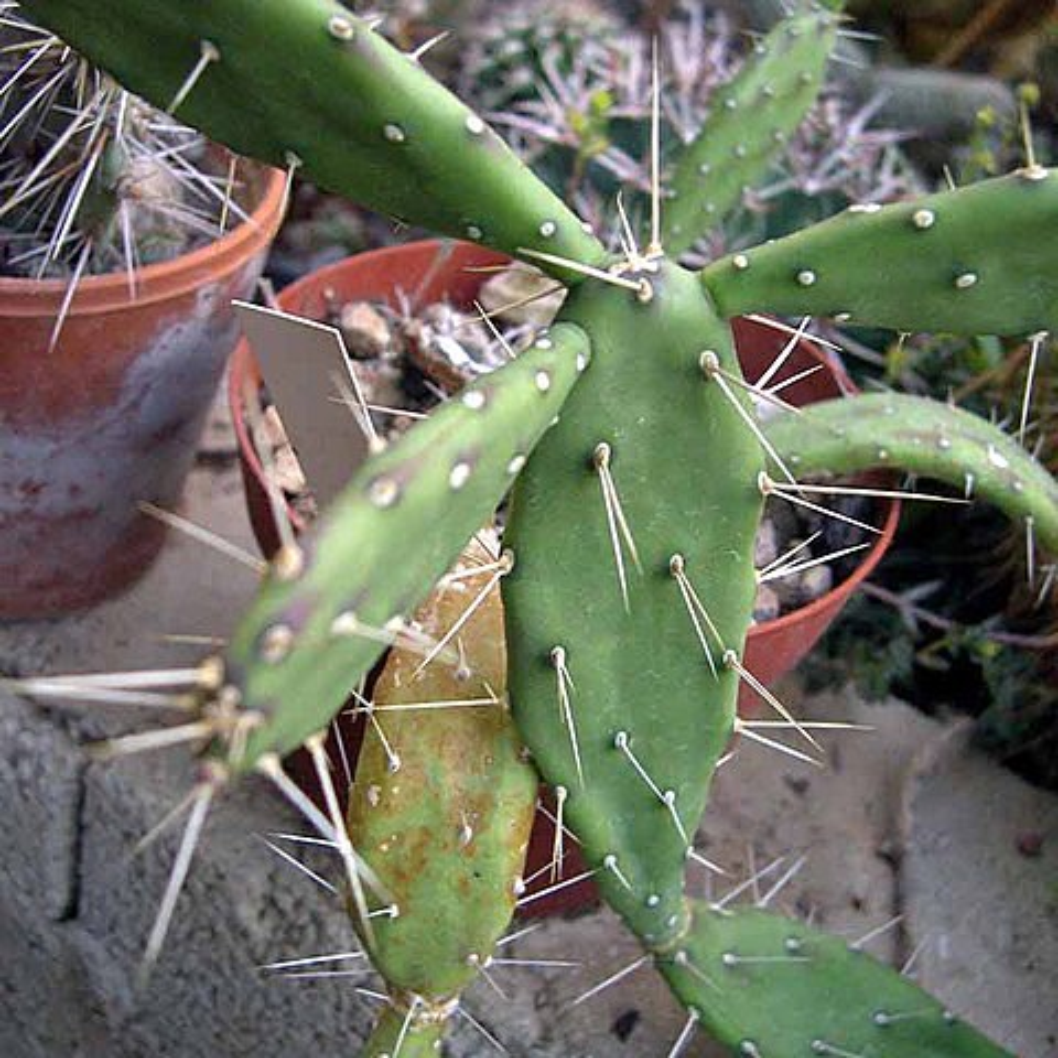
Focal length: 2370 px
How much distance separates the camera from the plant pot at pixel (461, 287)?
Judging by eye, the plant pot at pixel (461, 287) is 59.5 cm from the camera.
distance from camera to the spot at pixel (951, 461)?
Judging by eye, the spot at pixel (951, 461) is 50.5 cm from the camera.
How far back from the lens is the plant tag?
In camera coordinates, the plant tag has a depth of 46.7 cm.
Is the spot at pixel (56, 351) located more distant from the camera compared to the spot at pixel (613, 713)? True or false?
True.
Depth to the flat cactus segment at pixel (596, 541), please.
The distance between the lens and the flat cactus segment at pixel (596, 541) is 42.0 cm.
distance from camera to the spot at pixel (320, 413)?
Seen from the camera, the spot at pixel (320, 413) lies at a depth of 46.7 cm.
